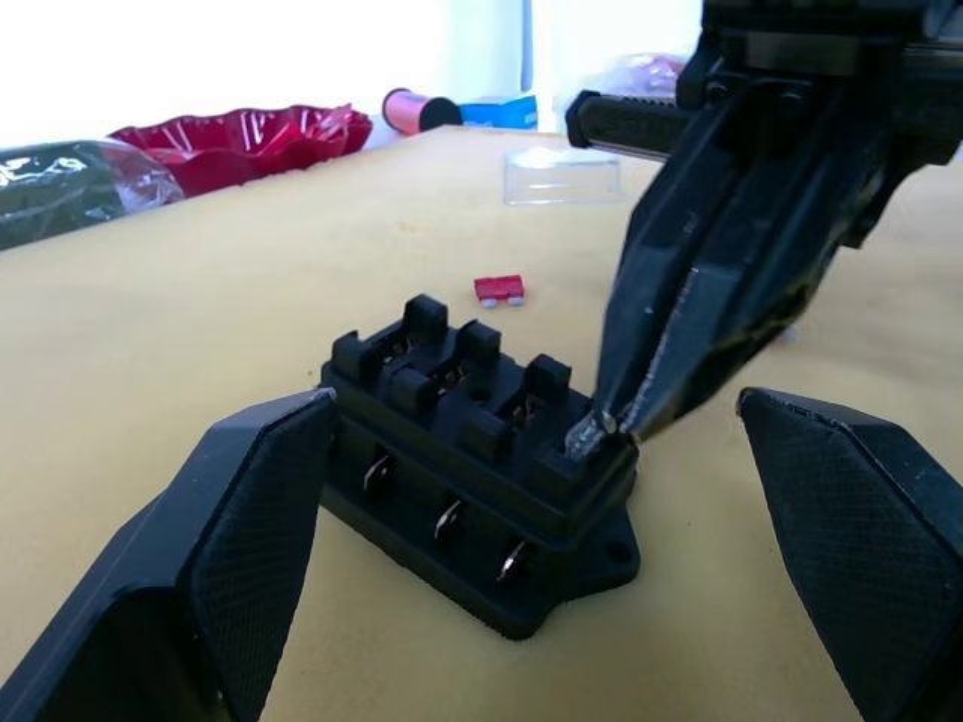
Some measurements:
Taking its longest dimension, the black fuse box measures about 7.8 cm.
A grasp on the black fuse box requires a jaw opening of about 5.2 cm.
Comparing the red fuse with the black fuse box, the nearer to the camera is the black fuse box.
